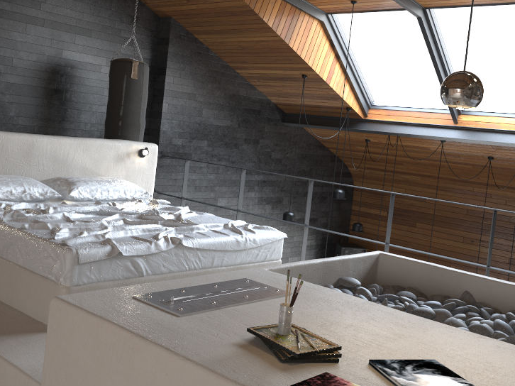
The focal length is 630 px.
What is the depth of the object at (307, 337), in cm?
222.6
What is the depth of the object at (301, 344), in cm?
222.6
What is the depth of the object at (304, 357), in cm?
222.6
